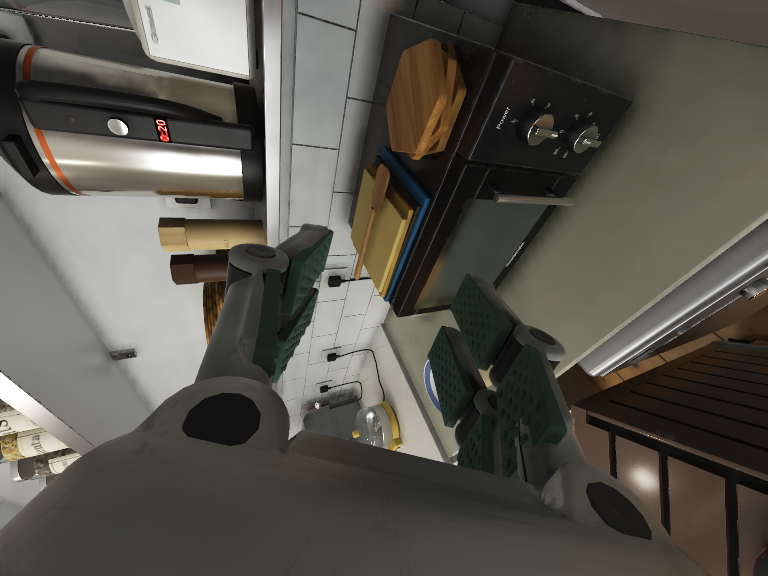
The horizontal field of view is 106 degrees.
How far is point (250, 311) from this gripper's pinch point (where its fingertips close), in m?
0.076

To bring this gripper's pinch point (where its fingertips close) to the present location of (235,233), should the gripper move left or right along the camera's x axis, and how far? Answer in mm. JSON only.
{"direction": "left", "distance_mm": 254}

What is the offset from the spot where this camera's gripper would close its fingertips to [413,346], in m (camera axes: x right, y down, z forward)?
(0.109, 0.204, 0.937)

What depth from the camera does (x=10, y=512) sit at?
1.221 meters

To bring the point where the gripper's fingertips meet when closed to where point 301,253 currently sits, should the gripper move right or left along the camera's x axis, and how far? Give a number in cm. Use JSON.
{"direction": "left", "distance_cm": 2.7}

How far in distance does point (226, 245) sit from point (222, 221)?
41 millimetres

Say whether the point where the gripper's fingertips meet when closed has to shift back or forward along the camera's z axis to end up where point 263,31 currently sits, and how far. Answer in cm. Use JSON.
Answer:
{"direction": "forward", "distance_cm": 17.0}

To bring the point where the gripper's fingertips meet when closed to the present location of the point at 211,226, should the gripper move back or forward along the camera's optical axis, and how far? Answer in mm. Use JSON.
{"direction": "forward", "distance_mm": 352}

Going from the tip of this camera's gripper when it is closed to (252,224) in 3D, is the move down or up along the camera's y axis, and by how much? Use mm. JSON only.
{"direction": "up", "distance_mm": 123}

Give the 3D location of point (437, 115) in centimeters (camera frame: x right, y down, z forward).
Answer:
(6.9, -22.2, 37.2)

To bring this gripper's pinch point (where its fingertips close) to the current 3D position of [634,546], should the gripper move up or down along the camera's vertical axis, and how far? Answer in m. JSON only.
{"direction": "down", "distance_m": 0.021}

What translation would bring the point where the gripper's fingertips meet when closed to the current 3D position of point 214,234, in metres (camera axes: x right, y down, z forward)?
(-0.282, -0.100, 0.352)

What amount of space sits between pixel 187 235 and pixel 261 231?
0.111m

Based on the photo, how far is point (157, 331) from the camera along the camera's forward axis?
33.55 inches

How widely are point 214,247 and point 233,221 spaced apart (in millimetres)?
55

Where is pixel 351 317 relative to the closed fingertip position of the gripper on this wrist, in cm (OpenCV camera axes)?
(-13.0, 10.6, 102.6)

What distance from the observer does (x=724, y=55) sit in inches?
13.64

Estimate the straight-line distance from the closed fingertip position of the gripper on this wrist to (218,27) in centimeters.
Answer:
37.3

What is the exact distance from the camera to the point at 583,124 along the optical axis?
1.289 feet

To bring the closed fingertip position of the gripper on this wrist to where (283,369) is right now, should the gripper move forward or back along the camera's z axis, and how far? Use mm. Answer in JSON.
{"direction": "back", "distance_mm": 21}
